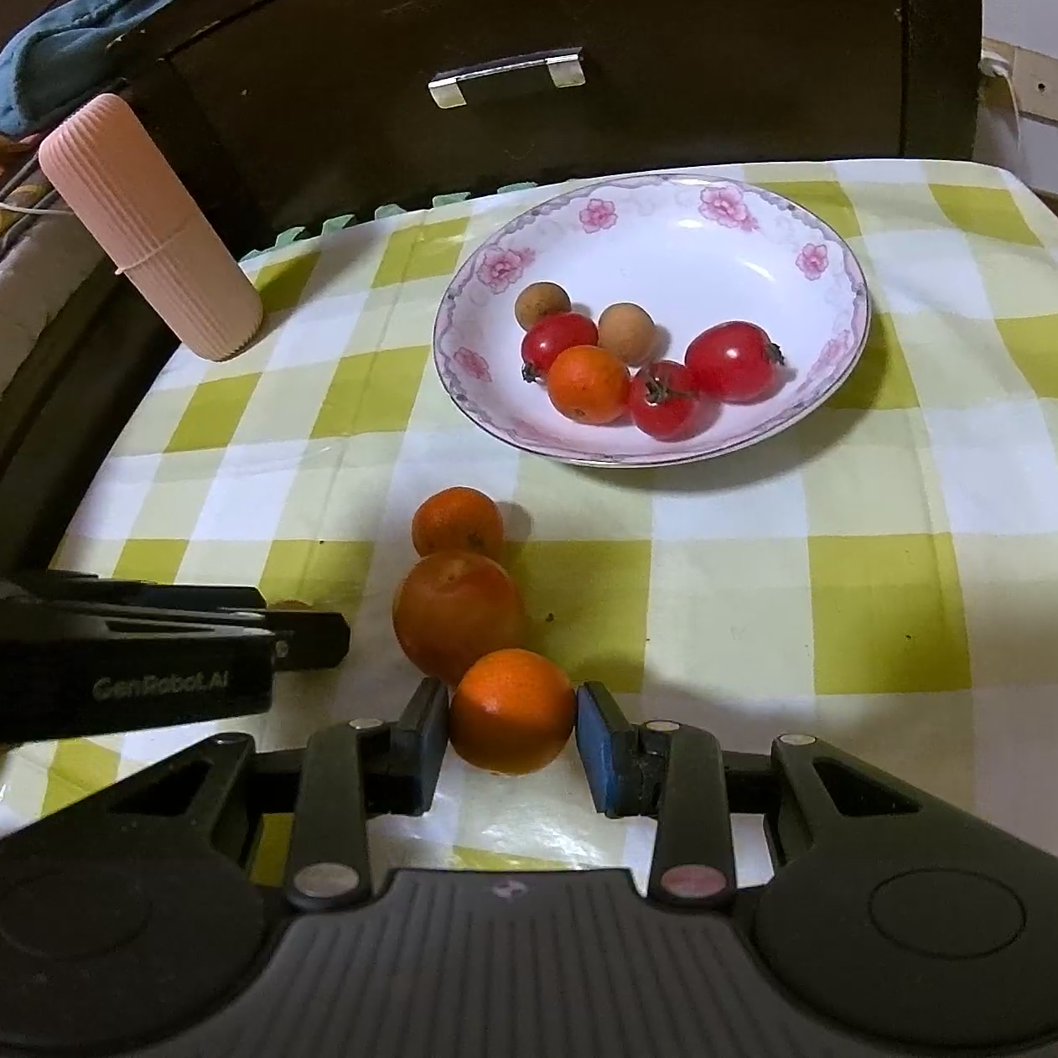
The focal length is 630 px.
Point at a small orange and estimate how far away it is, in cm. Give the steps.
Location: (588, 384)
Endpoints: (584, 423), (589, 345)
Span in the image = sqrt((589 - 584)^2 + (423 - 345)^2) = 78 px
Real span ≈ 2.9 cm
Distance from the camera = focal length * real span / span in the image = 630 * 2.9 / 78 = 23.4 cm
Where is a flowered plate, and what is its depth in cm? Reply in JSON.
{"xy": [671, 220], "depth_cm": 27.4}
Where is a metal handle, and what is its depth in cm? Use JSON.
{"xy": [508, 78], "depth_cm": 27.4}
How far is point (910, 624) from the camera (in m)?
0.175
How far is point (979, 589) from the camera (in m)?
0.169
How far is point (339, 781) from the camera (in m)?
0.078
